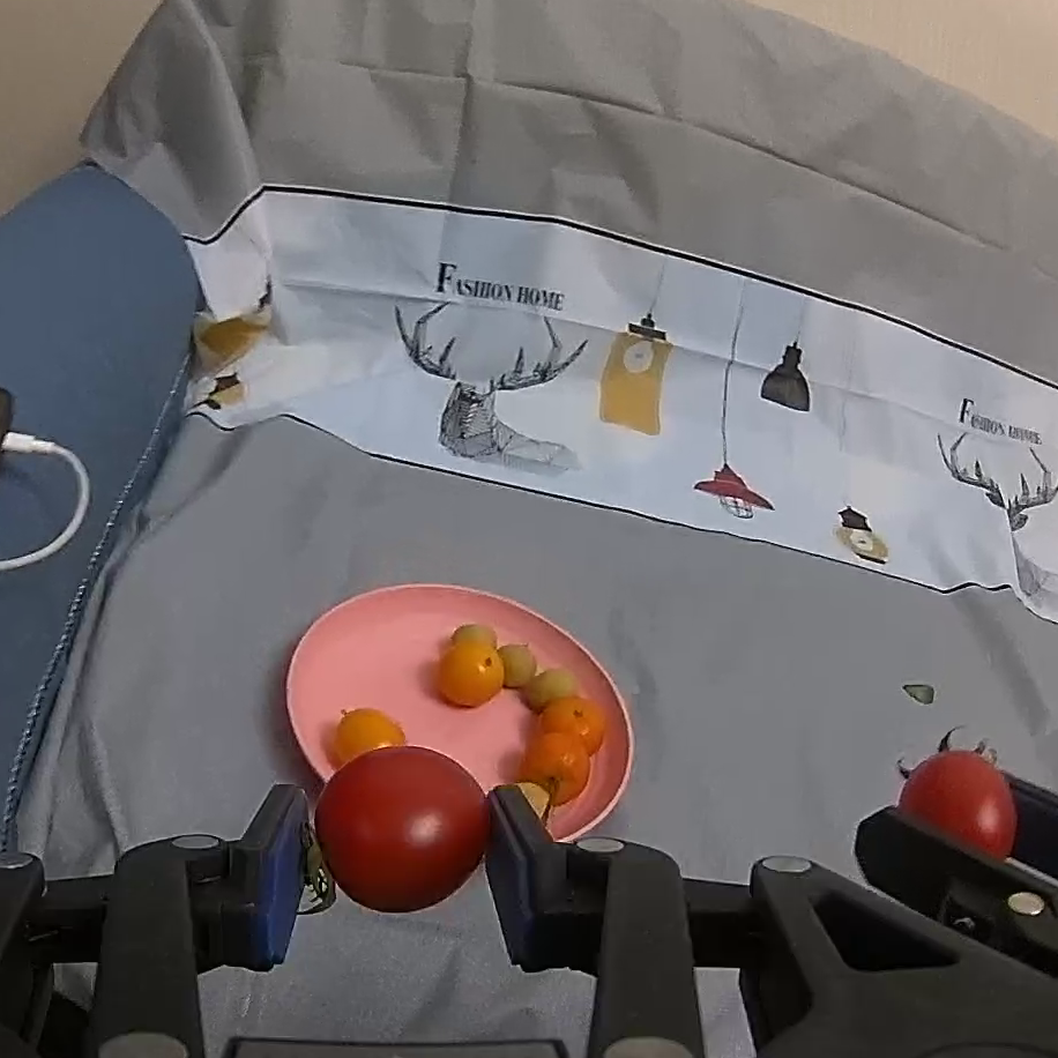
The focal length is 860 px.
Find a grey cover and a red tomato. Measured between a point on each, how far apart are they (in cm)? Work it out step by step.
Grey cover: pixel (369, 62), depth ≈ 66.3 cm
Red tomato: pixel (401, 818), depth ≈ 13.6 cm
Offset across the image ≈ 51.6 cm
Depth offset = 66.3 − 13.6 = 52.7 cm
Distance = √(offset across the image² + depth offset²) = √(51.6² + 52.7²) = 73.8 cm
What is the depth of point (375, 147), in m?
0.696
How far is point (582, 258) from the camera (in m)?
0.746
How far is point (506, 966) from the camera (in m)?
0.384
